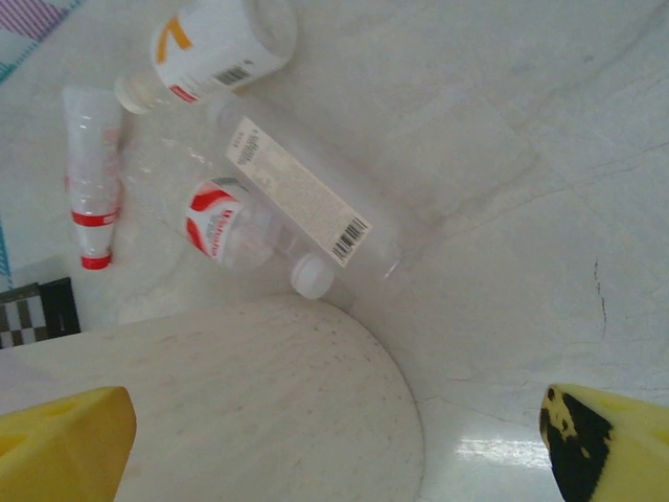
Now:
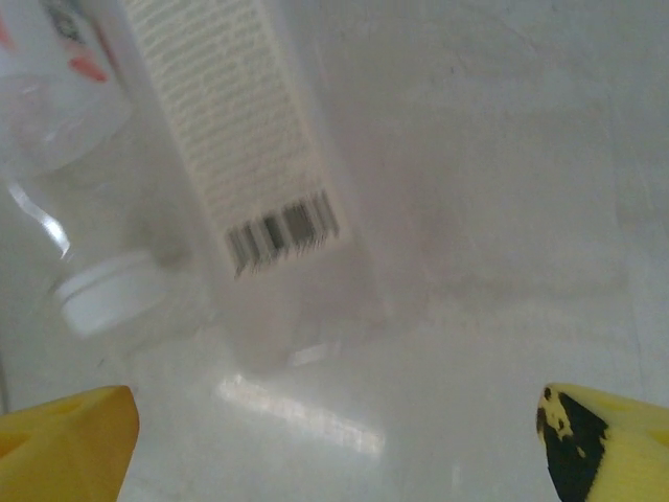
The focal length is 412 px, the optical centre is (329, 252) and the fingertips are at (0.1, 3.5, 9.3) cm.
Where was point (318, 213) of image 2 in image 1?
[357, 225]
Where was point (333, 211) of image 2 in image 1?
[363, 220]
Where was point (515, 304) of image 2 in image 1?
[492, 200]
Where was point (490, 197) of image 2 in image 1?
[449, 158]
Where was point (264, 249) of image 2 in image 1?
[346, 248]
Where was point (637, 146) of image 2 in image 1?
[500, 94]
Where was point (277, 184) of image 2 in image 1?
[339, 223]
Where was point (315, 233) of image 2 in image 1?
[360, 232]
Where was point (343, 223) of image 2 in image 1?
[369, 222]
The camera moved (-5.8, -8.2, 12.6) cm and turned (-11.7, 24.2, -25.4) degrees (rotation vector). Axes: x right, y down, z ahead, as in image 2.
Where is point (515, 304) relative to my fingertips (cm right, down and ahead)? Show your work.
Match in image 1: (492, 200)
Lens distortion: small
Without the rotation = (492, 200) rotated by (11.7, -24.2, 25.4) degrees = (341, 156)
Disparity in x = 341 - 515 = -174 px
Pixels from centre = 341 - 329 = 12 px
Depth = (focal length × move right - pixels from centre × move ahead) / disparity = (412 × (-5.8) - 12 × 12.6) / (-174) = (-2389.6 - 151.2) / (-174) = -2540.8 / (-174) = 14.6 cm
Right of the camera = (x - centre x) × depth / focal length = (515 - 329) × 14.6 / 412 = 6.6 cm
Down from the camera = (y - centre y) × depth / focal length = (304 - 252) × 14.6 / 412 = 1.8 cm
Offset = (right, down, depth) - fingertips = (6.6, 1.8, 14.6) - (0.1, 3.5, 9.3) = (6.5, -1.7, 5.3) cm
Between the fingers? no
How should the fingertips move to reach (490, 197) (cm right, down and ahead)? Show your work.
Match in image 1: (449, 158)
Lens distortion: small
Without the rotation = (449, 158) rotated by (11.7, -24.2, 25.4) degrees = (326, 97)
Disparity in x = 326 - 490 = -164 px
Pixels from centre = 326 - 329 = -3 px
Depth = (focal length × move right - pixels from centre × move ahead) / disparity = (412 × (-5.8) - (-3) × 12.6) / (-164) = (-2389.6 - (-37.8)) / (-164) = -2351.8 / (-164) = 14.3 cm
Right of the camera = (x - centre x) × depth / focal length = (490 - 329) × 14.3 / 412 = 5.6 cm
Down from the camera = (y - centre y) × depth / focal length = (197 - 252) × 14.3 / 412 = -1.9 cm
Offset = (right, down, depth) - fingertips = (5.6, -1.9, 14.3) - (0.1, 3.5, 9.3) = (5.5, -5.4, 5.0) cm
Between the fingers? no
